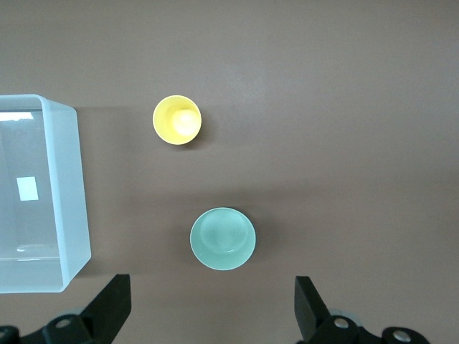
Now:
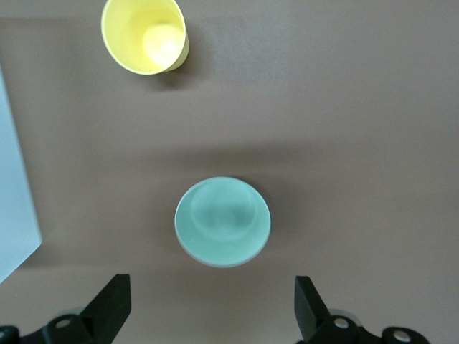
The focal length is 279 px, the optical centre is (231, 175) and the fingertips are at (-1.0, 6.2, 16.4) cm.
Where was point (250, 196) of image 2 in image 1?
[242, 221]
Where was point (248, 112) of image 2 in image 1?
[240, 163]
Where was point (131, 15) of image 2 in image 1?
[168, 107]
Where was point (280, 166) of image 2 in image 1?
[263, 200]
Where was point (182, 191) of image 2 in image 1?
[195, 218]
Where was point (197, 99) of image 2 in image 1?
[206, 156]
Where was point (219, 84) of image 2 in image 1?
[220, 146]
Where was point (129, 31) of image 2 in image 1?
[165, 116]
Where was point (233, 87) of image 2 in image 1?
[230, 148]
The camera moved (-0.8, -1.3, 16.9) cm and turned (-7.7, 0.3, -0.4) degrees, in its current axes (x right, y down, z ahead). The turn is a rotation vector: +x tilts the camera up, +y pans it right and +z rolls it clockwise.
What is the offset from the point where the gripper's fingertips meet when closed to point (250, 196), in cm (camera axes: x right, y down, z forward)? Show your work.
In image 1: (242, 221)
Lens distortion: small
With the camera's turn undone = (242, 221) rotated by (7.7, -0.3, 0.4) degrees = (240, 183)
Parallax in y = 183 - 196 = -13 px
Pixels from centre = 183 - 175 = 8 px
Depth = (focal length * move down - pixels from centre * move ahead) / parallax = (279 * (-1.3) - 8 * 16.9) / (-13) = (-362.7 - 135.2) / (-13) = -497.9 / (-13) = 38.3 cm
Right of the camera = (x - centre x) * depth / focal length = (250 - 231) * 38.3 / 279 = 2.6 cm
Down from the camera = (y - centre y) * depth / focal length = (196 - 175) * 38.3 / 279 = 2.9 cm
Offset = (right, down, depth) - fingertips = (2.6, 2.9, 38.3) - (-1.0, 6.2, 16.4) = (3.6, -3.3, 21.9) cm
Is that point where the fingertips would close? no
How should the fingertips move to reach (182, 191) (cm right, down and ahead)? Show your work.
In image 1: (195, 218)
Lens distortion: small, but there's too little parallax to triangulate reliably
Estimated depth: about 38.4 cm
Right of the camera = (x - centre x) * depth / focal length = (182 - 231) * 38.4 / 279 = -6.7 cm
Down from the camera = (y - centre y) * depth / focal length = (191 - 175) * 38.4 / 279 = 2.2 cm
Offset = (right, down, depth) - fingertips = (-6.7, 2.2, 38.4) - (-1.0, 6.2, 16.4) = (-5.7, -4.0, 22.0) cm
Is that point where the fingertips would close? no
